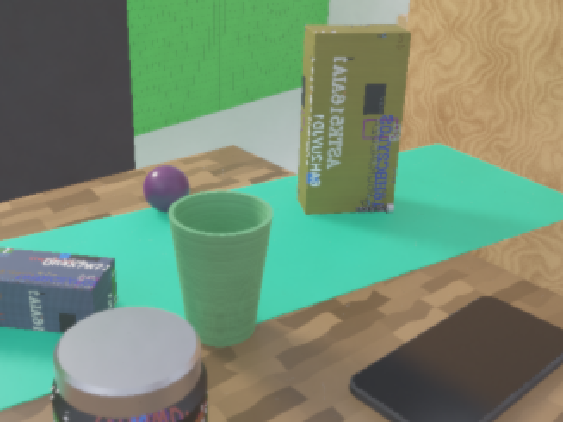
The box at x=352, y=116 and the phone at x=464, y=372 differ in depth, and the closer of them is the phone.
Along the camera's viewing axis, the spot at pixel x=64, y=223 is 62 cm out.
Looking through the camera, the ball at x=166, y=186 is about 62 cm away.
